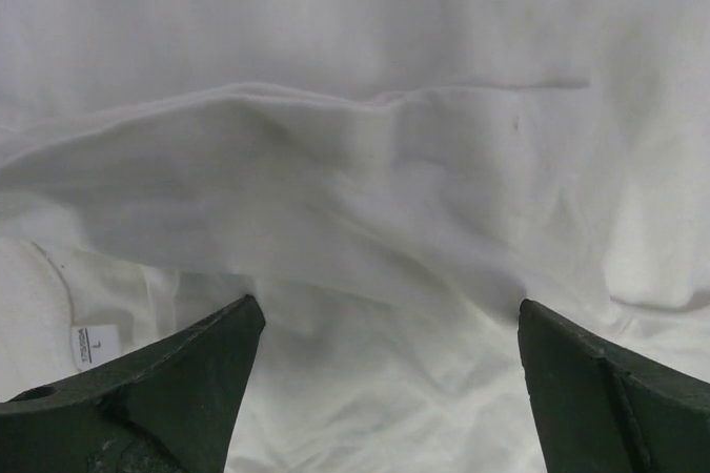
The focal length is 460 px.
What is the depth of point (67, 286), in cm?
14.1
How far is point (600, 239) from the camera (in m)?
0.153
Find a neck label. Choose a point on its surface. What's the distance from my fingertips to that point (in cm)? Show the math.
Where the fingertips would meet: pixel (385, 310), depth ≈ 14.9 cm
Neck label: pixel (96, 343), depth ≈ 15.0 cm
Ahead = object depth - fingertip depth = 15.0 - 14.9 = 0.1 cm
Right of the fingertips ≈ -9.6 cm
Down from the fingertips ≈ 1.1 cm
Total distance = √(ahead² + right² + down²) = √(0.1² + (-9.6)² + 1.1²) = 9.7 cm
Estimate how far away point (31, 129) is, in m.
0.117
